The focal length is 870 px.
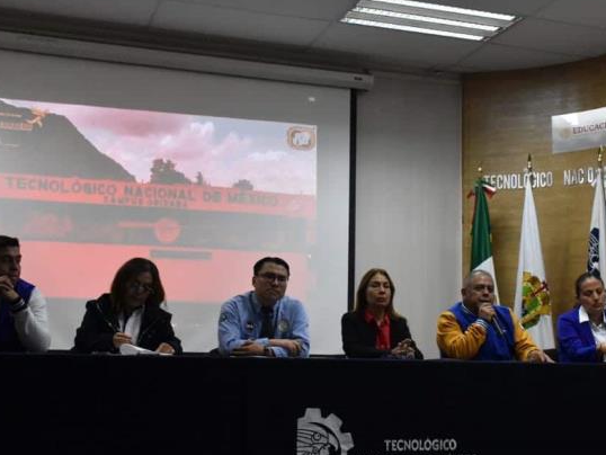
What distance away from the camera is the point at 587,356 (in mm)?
3763

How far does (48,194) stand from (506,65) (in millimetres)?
3492

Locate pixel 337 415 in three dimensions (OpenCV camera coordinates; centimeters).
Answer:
(10, 53, 244)

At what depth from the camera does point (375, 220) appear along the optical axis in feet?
22.0

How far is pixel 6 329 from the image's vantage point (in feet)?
10.8

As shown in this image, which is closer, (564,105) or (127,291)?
(127,291)

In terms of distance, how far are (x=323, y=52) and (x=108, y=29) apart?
5.11 ft

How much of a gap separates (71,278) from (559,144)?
3.66 m

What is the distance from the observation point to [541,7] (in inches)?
214

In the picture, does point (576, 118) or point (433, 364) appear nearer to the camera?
point (433, 364)

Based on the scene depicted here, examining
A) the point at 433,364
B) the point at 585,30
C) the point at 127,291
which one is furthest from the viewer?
the point at 585,30

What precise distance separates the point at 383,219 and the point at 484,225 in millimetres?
790

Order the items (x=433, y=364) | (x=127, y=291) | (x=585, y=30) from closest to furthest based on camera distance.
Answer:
(x=433, y=364)
(x=127, y=291)
(x=585, y=30)

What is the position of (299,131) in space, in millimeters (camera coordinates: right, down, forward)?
(-29, -720, 6489)

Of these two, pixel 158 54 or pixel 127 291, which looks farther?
pixel 158 54

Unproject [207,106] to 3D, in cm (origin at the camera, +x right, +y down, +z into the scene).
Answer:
(-69, -88, 632)

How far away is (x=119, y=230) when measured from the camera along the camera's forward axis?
605 centimetres

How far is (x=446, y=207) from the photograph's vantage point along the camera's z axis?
686 cm

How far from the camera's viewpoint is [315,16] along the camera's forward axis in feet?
18.9

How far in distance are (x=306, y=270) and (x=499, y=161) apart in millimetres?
1743

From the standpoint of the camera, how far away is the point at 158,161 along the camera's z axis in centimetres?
618

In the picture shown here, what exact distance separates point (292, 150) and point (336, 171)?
0.37 m

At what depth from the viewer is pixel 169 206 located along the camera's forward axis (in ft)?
20.2
